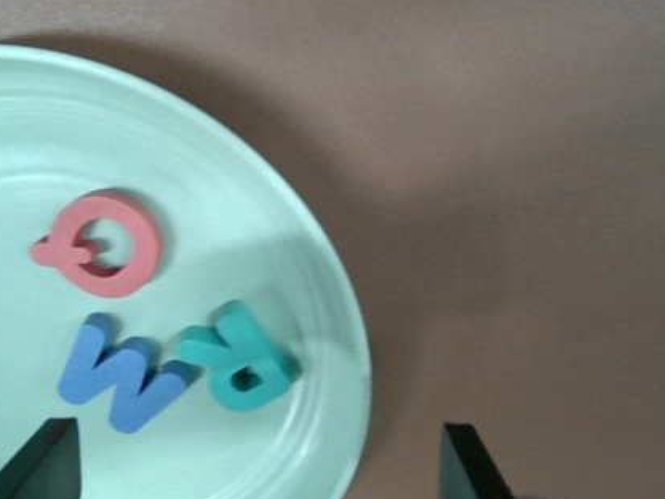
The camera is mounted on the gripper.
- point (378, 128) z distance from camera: 0.18 m
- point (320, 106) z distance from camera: 0.18 m
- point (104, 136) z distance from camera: 0.17 m
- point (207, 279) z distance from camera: 0.19 m
